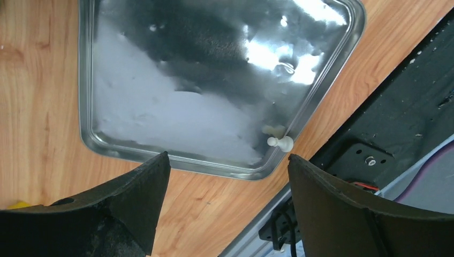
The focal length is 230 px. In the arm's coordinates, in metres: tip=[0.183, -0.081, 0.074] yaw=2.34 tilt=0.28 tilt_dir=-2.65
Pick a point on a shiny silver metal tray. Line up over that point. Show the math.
Shiny silver metal tray: pixel (209, 73)
Going straight down, the gripper lands at: (223, 106)
Offset right in the image ≈ -0.012 m
Offset up in the image ≈ 0.031 m
Image right, in the arm's axes = (cos(yaw), sin(yaw)) = (cos(2.34), sin(2.34)) = (-0.696, 0.718)
Image up, in the arm's axes = (-sin(yaw), cos(yaw)) = (-0.718, -0.696)
Move = offset right · image right + offset up · image up = -0.012 · (-0.696, 0.718) + 0.031 · (-0.718, -0.696) = (-0.014, -0.030) m
Goal = tip + move = (0.183, -0.081) + (-0.014, -0.030) = (0.169, -0.111) m
Length of the move = √((-0.014)² + (-0.030)²) = 0.033 m
Lined up before moving (within 0.02 m)? 0.033 ≥ 0.02, so no
